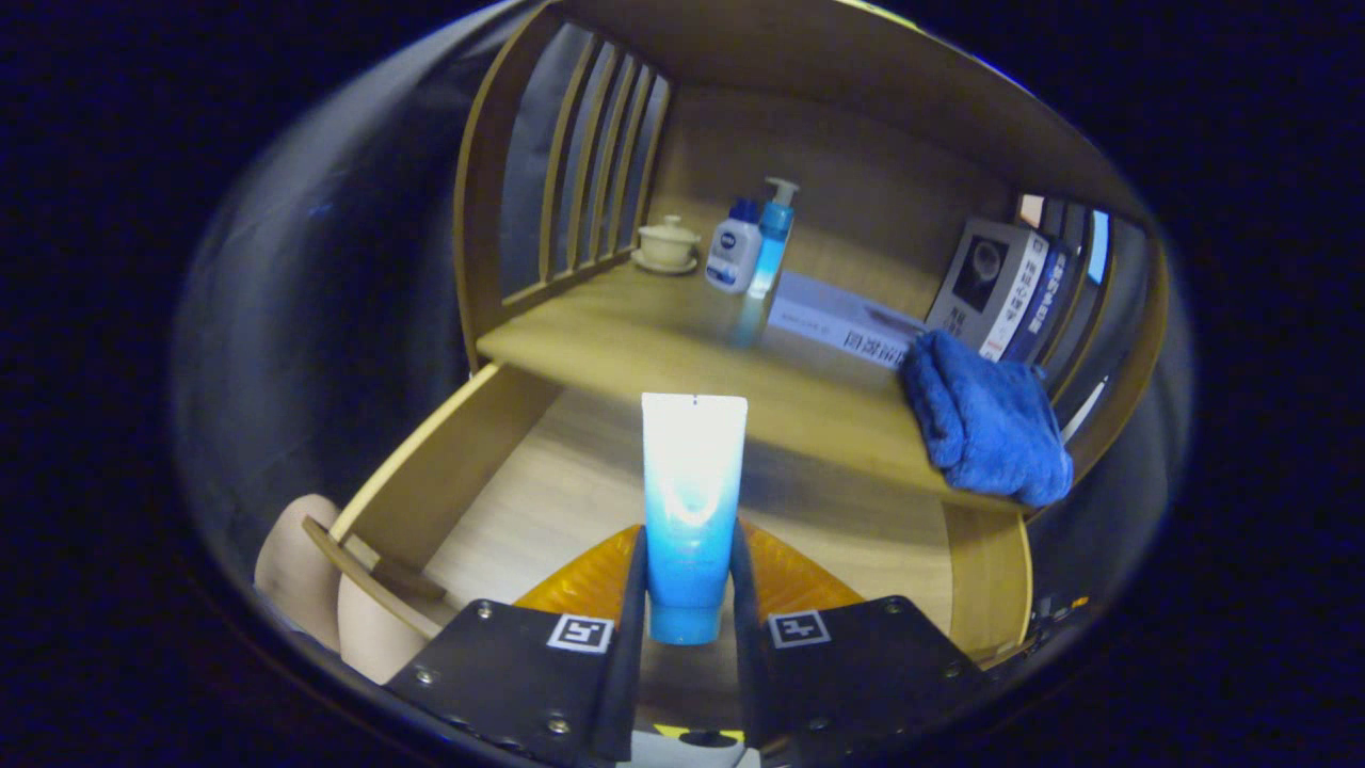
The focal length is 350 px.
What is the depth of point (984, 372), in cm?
23.2
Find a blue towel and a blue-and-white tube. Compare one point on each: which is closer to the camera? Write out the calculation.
Blue towel: pixel (986, 421), depth ~ 18.3 cm
Blue-and-white tube: pixel (691, 501), depth ~ 11.8 cm
Depths: 11.8 < 18.3
Closer: blue-and-white tube
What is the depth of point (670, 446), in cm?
11.7
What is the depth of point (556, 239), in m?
0.278
